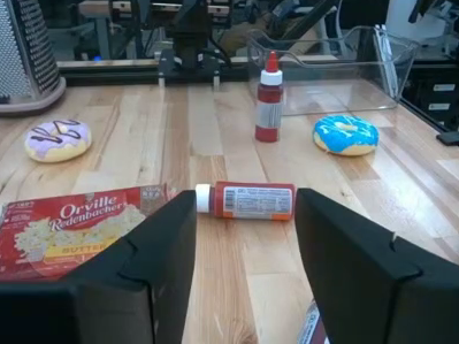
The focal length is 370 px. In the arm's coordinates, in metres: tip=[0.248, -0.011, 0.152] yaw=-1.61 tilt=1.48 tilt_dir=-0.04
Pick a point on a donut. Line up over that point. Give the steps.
Donut: pixel (345, 136)
Where the gripper would land: below the picture
Error right in the picture ≈ 0.151 m
Error up in the picture ≈ 0.342 m
Picture right, in the arm's axes = (cos(yaw), sin(yaw)) = (cos(-1.61), sin(-1.61)) = (-0.039, -0.999)
Picture up, in the arm's axes = (-sin(yaw), cos(yaw)) = (0.999, -0.039)
Move = error right × picture right + error up × picture up = 0.151 × (-0.039, -0.999) + 0.342 × (0.999, -0.039) = (0.336, -0.164) m
Target = tip + move = (0.248, -0.011) + (0.336, -0.164) = (0.584, -0.175) m
Length of the move = √(0.336² + (-0.164)²) = 0.374 m
Lined up before the move (within 0.02 m)? 0.374 ≥ 0.02, so no
